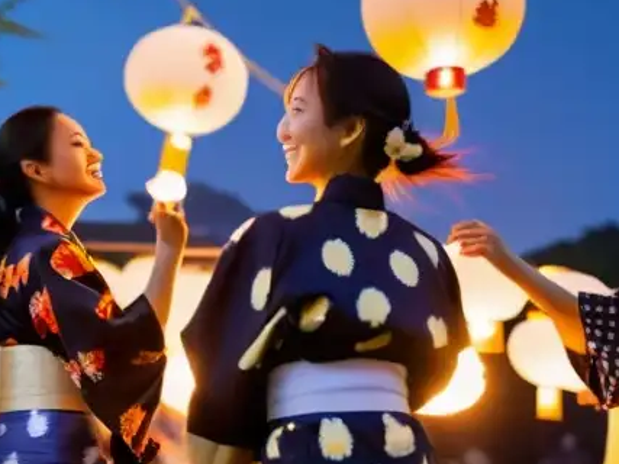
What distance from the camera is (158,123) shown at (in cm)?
716

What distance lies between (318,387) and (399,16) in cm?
365

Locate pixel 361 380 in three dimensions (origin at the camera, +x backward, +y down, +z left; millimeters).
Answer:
(-2373, 311, -108)

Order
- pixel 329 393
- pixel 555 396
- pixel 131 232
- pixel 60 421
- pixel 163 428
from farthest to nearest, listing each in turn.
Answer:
pixel 131 232 → pixel 163 428 → pixel 555 396 → pixel 60 421 → pixel 329 393

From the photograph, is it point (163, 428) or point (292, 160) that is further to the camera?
point (163, 428)

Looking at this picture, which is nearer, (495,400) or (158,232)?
(158,232)

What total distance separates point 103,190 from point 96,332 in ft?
1.90

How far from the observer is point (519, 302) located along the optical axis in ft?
25.2

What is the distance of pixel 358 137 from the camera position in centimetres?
256

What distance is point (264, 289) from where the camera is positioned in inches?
93.5

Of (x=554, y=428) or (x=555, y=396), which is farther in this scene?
(x=554, y=428)

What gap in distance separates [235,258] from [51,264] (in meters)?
0.60

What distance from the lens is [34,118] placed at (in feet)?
9.94

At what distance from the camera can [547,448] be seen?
18.1 m

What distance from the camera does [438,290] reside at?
2.49m

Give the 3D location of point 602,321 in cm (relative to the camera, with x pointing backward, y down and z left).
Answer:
(-288, 22, -73)

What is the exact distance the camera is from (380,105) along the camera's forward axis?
256 cm

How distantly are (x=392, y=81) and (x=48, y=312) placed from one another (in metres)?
1.01

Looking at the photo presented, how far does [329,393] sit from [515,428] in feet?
55.5

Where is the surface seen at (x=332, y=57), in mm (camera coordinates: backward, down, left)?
(-2570, -400, -52)

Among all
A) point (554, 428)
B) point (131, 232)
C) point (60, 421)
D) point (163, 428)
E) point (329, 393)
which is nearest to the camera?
point (329, 393)

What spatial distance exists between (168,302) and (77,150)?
21.5 inches

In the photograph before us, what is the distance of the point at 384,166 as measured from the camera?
2.58m
